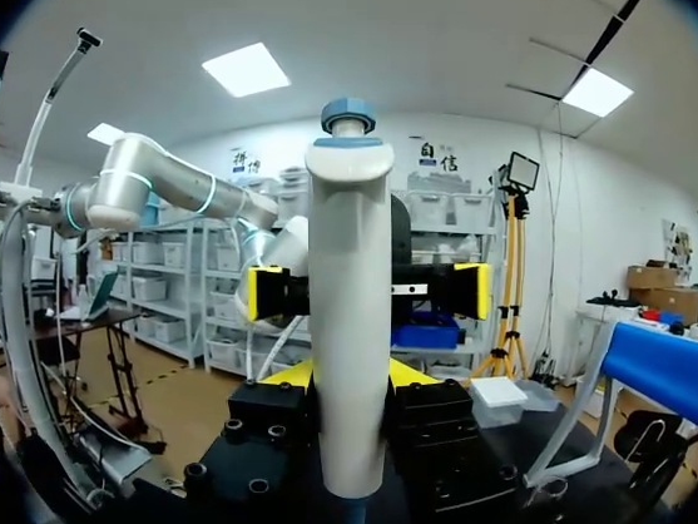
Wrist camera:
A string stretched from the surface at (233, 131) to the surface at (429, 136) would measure 2.2 m.
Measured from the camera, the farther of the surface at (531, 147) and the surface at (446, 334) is the surface at (531, 147).
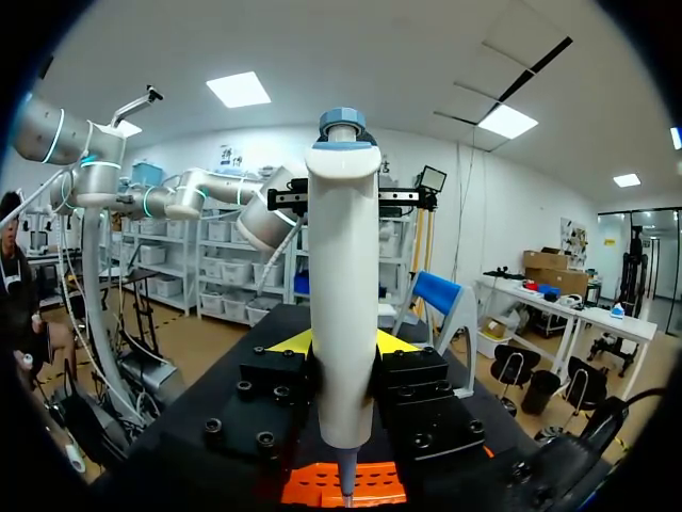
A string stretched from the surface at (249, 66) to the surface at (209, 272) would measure 2.3 m.
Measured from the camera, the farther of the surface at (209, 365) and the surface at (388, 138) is the surface at (388, 138).
